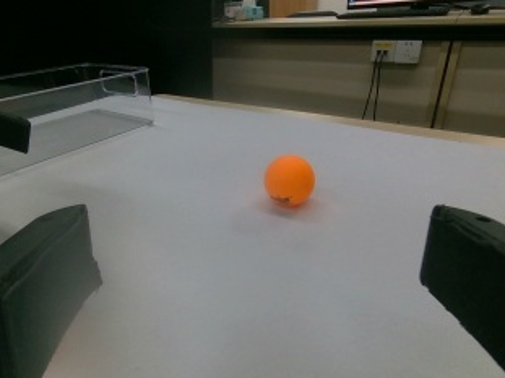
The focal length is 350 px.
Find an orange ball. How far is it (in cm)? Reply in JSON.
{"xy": [289, 174], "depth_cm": 26.5}
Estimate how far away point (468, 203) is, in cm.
27.5
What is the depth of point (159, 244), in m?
0.249
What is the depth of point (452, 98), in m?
1.336
